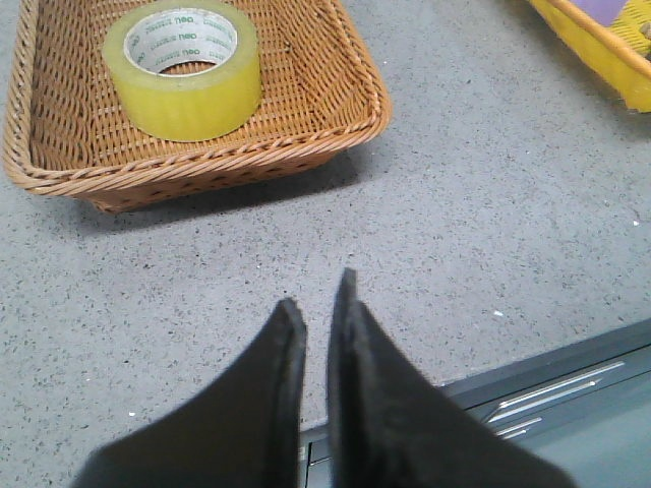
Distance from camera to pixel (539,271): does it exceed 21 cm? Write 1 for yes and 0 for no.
1
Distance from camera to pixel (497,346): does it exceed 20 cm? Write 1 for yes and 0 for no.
1
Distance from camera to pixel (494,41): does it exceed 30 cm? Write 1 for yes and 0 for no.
1
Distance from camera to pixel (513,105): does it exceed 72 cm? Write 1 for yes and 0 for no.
0
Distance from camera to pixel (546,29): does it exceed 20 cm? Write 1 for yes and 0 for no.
1
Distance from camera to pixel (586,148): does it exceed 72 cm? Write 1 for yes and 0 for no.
0
